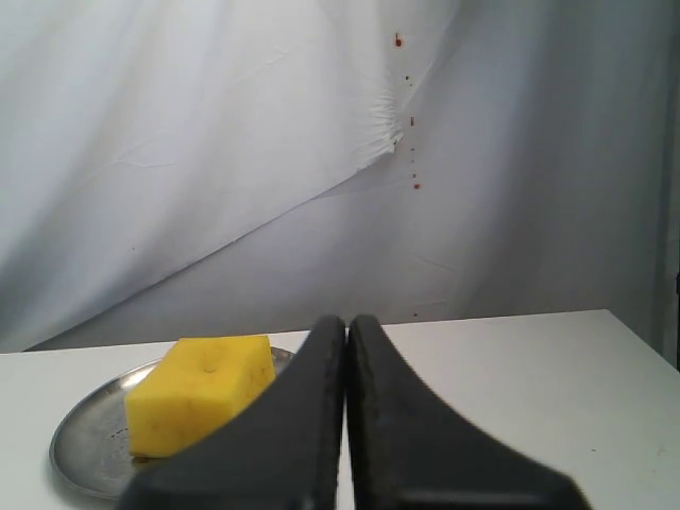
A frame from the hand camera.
Operator: Give me the depth of the surface at <345, 239>. I need it in inches.
Robot: Approximately 36.8 inches.
Operator: What distance is the surface at <614, 159> from the camera at? I need it in inches.
Robot: Approximately 34.8 inches.
Operator: How far does the camera sit from the surface at <92, 307>? I need it in inches.
Robot: Approximately 39.0 inches.
Operator: What's the camera depth reading for the surface at <667, 75>? I need it in inches.
Robot: Approximately 33.1 inches.
Operator: Camera distance of the surface at <563, 53>? I need it in inches.
Robot: Approximately 32.7 inches.
Operator: What's the camera's distance to the surface at <486, 235>? I need it in inches.
Robot: Approximately 36.4 inches.
Operator: Does the surface at <358, 396> sit beyond the 8 inches mark from the camera?
Robot: No.
